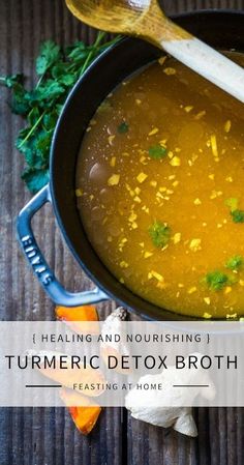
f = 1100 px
Q: From the camera, how far is the turmeric root seen at x=82, y=411 in cm? Roughly is fine.
A: 101
Q: Grasp planning: width of the floating herb garnish seen at x=159, y=234 in cm? Roughly is fine.
A: 2
Q: Say the depth of the pot handle seen at x=41, y=261. Measure in cm. Roughly is fine.
A: 93
Q: Measure the width of the turmeric root seen at x=82, y=411 from the image. Measure in cm. Roughly is fine.
A: 2
Q: how far apart the green herb leaf seen at x=48, y=56 and the pot handle seen at x=41, y=261
Measure in cm. Roughly is fine.
A: 20
